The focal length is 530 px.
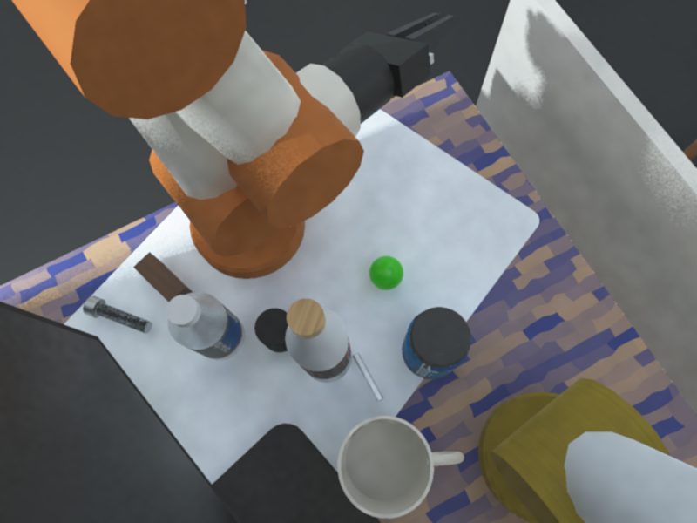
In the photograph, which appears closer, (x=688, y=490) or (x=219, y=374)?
(x=688, y=490)

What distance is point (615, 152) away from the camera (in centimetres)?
65.4

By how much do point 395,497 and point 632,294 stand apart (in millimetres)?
454

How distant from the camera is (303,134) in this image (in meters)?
0.43

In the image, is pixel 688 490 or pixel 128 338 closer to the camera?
pixel 688 490

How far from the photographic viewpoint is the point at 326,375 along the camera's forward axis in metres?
0.56

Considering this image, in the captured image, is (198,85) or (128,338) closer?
(198,85)

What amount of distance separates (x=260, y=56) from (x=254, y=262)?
0.30 metres

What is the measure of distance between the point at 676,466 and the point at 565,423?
0.335ft

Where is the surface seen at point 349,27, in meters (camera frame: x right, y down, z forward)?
(0.005, -0.829, 1.870)

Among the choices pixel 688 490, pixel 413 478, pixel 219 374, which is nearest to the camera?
pixel 688 490

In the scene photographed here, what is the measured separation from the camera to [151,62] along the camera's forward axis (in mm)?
307

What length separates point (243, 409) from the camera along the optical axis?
62.3 cm

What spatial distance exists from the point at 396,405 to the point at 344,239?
0.22m

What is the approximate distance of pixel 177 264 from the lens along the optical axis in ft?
2.24

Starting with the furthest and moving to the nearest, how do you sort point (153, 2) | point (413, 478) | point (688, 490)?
1. point (413, 478)
2. point (688, 490)
3. point (153, 2)

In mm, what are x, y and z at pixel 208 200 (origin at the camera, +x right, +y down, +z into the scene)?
(-136, -60, 514)

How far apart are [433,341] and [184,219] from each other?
374 mm

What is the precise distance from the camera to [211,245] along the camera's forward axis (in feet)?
1.76

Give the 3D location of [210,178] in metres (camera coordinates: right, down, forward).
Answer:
(-0.125, -0.075, 0.476)

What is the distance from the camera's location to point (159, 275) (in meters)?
0.65

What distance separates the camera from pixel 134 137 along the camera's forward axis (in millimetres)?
1761

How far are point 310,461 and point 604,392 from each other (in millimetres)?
316
